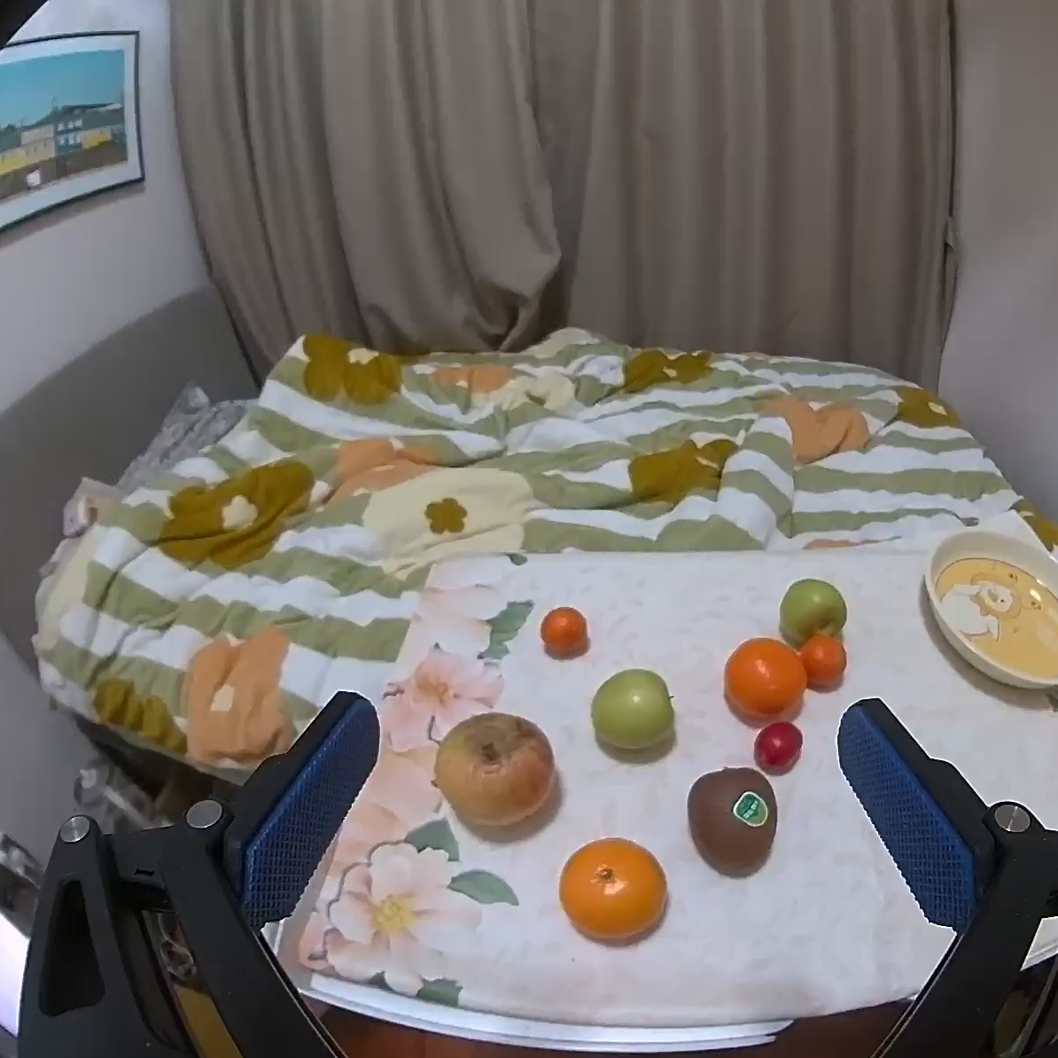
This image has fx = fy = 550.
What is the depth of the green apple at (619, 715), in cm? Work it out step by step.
Real span ≈ 5.3 cm
Edge pixels: (590, 715), (674, 715)
Span in pixels = 674 - 590 = 84 px
Depth = focal length · real span / span in pixels = 550 · 5.3 / 84 = 34.7 cm
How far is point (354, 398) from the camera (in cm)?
101.3
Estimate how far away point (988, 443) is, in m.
1.13
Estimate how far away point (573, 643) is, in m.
0.41
